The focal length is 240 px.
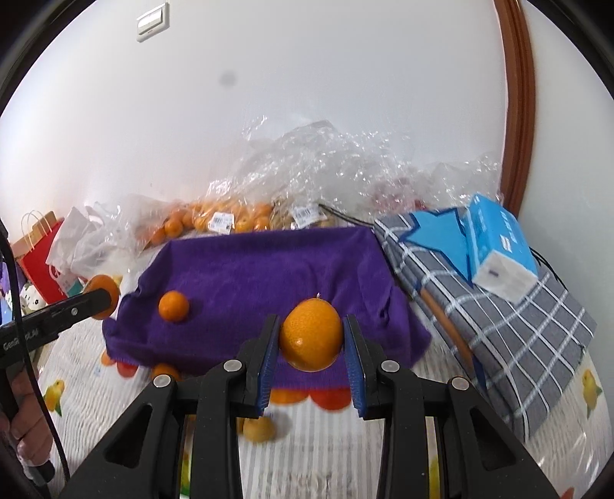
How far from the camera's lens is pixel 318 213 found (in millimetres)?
381

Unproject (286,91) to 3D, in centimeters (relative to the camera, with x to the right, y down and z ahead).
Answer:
(-4.8, -32.0, 36.0)

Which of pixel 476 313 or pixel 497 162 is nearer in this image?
pixel 476 313

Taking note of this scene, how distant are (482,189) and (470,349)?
15.60 inches

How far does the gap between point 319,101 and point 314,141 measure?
81 mm

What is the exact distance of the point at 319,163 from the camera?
40.5 centimetres

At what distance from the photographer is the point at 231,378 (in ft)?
0.23

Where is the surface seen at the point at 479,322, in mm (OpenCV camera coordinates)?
(155, 56, 174)

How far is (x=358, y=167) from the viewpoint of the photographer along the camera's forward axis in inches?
16.22

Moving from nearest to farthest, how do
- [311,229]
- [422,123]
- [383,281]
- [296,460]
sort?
1. [296,460]
2. [383,281]
3. [311,229]
4. [422,123]

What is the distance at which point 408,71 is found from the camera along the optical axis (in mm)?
317

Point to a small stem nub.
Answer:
(318, 296)

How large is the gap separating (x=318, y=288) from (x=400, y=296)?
0.337ft

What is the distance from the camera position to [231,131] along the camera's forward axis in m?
0.40

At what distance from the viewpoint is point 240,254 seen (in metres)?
0.35

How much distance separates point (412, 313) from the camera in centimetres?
23.0

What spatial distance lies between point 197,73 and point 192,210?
0.30 m

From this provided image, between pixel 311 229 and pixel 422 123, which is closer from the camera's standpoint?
pixel 311 229
